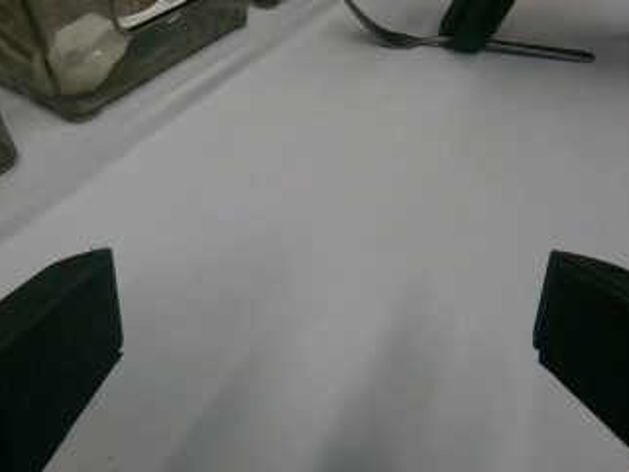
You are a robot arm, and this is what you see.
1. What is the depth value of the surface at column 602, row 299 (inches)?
The depth of the surface at column 602, row 299 is 2.8 inches.
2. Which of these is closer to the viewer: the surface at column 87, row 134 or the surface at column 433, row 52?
Looking at the surface at column 87, row 134 and the surface at column 433, row 52, the camera sits closer to the surface at column 87, row 134.
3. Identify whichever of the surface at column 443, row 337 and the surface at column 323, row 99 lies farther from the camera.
As for the surface at column 443, row 337 and the surface at column 323, row 99, the farther away is the surface at column 323, row 99.
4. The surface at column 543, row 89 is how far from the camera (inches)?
The surface at column 543, row 89 sits 11.2 inches from the camera.
